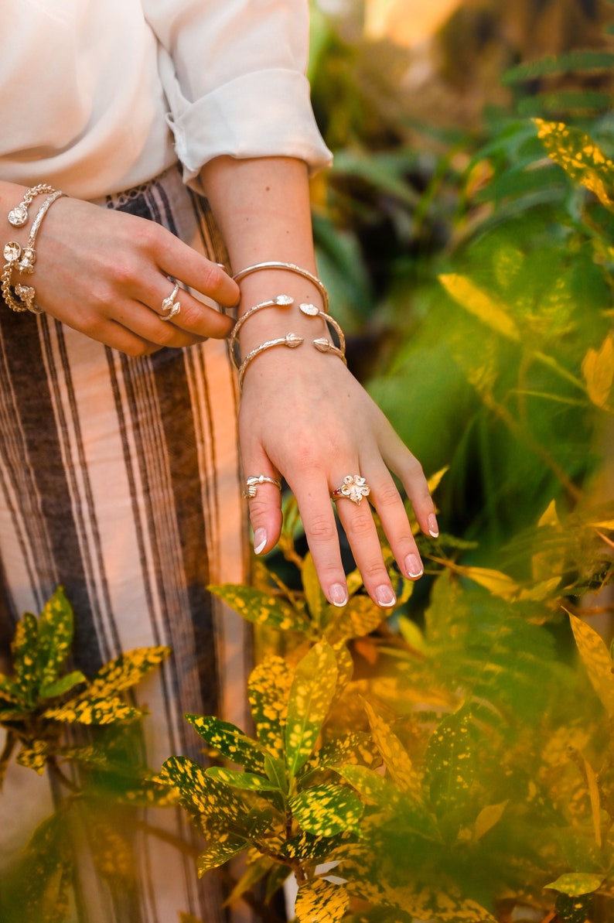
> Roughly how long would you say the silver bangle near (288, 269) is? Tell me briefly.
Roughly 6.1 cm.
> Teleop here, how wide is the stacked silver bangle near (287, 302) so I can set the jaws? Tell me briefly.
6.5 cm
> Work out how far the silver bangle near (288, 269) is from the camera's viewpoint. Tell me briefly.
Somewhere near 71.1 cm.
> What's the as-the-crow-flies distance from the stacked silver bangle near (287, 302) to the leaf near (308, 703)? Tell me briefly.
~26.8 cm
